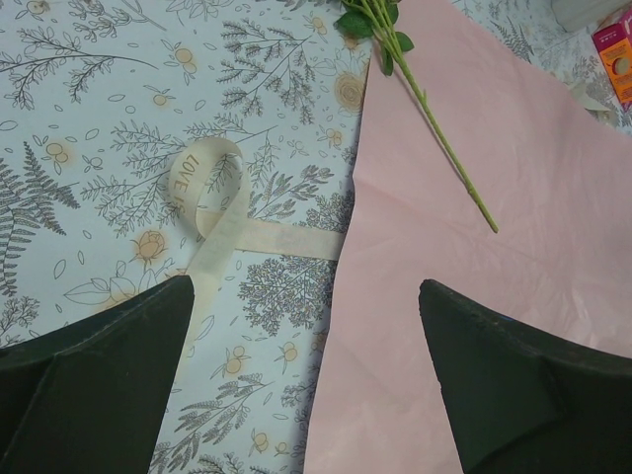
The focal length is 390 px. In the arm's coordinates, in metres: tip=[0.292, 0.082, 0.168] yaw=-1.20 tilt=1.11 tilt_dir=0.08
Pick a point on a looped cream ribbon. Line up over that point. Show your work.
Looped cream ribbon: at (229, 231)
Going straight down, the gripper lands at: (203, 292)
Gap right in the image ≈ 0.014 m
Gap up in the image ≈ 0.044 m
Image right, in the arm's axes = (cos(yaw), sin(yaw)) = (cos(-1.20), sin(-1.20)) = (0.362, -0.932)
Image up, in the arm's axes = (-sin(yaw), cos(yaw)) = (0.932, 0.362)
Move = gap right × image right + gap up × image up = 0.014 × (0.362, -0.932) + 0.044 × (0.932, 0.362) = (0.046, 0.003) m
Target = tip + move = (0.292, 0.082) + (0.046, 0.003) = (0.338, 0.085) m
Length of the move = √(0.046² + 0.003²) = 0.046 m
Already lined up (within 0.02 m)? 0.046 ≥ 0.02, so no
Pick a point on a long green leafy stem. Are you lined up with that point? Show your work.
Long green leafy stem: at (367, 19)
Going straight down, the gripper lands at: (203, 292)
Gap right in the image ≈ 0.147 m
Gap up in the image ≈ 0.269 m
Image right, in the arm's axes = (cos(yaw), sin(yaw)) = (cos(-1.20), sin(-1.20)) = (0.362, -0.932)
Image up, in the arm's axes = (-sin(yaw), cos(yaw)) = (0.932, 0.362)
Move = gap right × image right + gap up × image up = 0.147 × (0.362, -0.932) + 0.269 × (0.932, 0.362) = (0.304, -0.040) m
Target = tip + move = (0.292, 0.082) + (0.304, -0.040) = (0.596, 0.042) m
Length of the move = √(0.304² + (-0.040)²) = 0.307 m
Lined up (within 0.02 m)? 0.307 ≥ 0.02, so no
